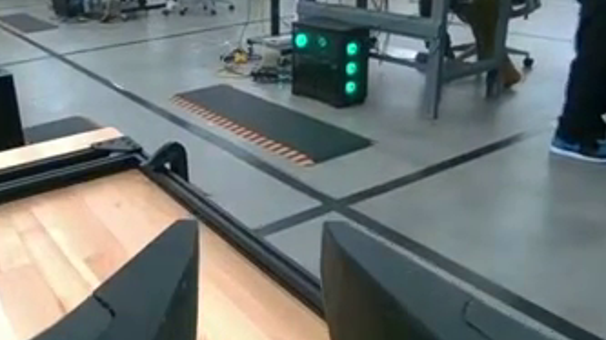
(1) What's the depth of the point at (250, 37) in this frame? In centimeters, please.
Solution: 501.9
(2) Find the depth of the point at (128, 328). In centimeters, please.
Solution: 6.3
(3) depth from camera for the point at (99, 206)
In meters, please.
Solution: 0.729
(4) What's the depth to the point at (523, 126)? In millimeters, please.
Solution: 3372
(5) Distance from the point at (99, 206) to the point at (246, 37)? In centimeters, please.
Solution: 453.4
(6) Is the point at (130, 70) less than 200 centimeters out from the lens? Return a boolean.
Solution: false
